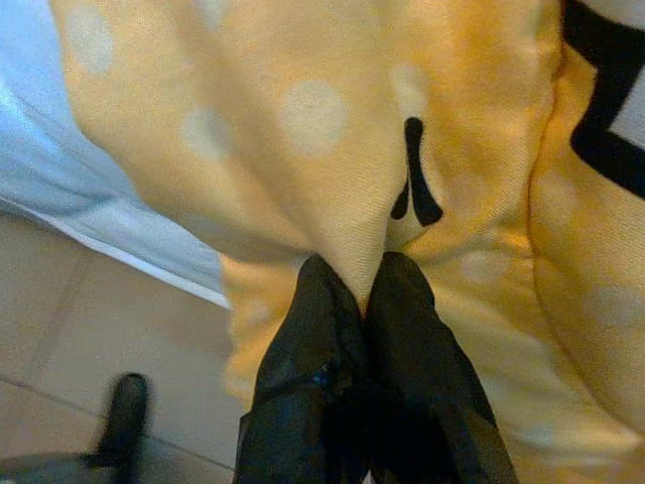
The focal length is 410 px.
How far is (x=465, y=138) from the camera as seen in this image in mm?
89

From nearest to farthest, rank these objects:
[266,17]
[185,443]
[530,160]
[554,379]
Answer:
[266,17], [530,160], [554,379], [185,443]

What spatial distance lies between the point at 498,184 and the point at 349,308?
0.047 meters

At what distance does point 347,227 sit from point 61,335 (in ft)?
2.472

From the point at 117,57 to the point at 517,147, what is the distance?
0.087 metres

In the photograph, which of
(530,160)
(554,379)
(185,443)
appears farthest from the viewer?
(185,443)

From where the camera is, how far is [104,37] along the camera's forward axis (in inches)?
3.27

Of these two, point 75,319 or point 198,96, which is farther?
point 75,319

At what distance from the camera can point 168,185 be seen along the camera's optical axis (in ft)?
0.311

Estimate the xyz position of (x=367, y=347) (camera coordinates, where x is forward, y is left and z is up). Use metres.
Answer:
(0.070, -0.007, -0.019)

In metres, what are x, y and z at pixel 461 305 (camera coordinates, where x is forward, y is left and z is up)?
(0.112, -0.037, -0.018)

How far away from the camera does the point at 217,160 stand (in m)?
0.089

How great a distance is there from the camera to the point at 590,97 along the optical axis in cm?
7.8

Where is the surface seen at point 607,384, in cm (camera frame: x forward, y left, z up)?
(10.4, -7.2, -3.8)

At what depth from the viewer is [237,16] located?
0.230ft

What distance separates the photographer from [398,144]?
3.07 inches

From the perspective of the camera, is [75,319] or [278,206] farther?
[75,319]

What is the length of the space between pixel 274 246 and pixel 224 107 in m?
0.034

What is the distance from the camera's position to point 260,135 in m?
0.077

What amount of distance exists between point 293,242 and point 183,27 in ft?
0.156

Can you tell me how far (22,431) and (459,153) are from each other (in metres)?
0.818

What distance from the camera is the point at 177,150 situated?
8.9 cm

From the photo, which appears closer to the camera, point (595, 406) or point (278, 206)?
point (278, 206)
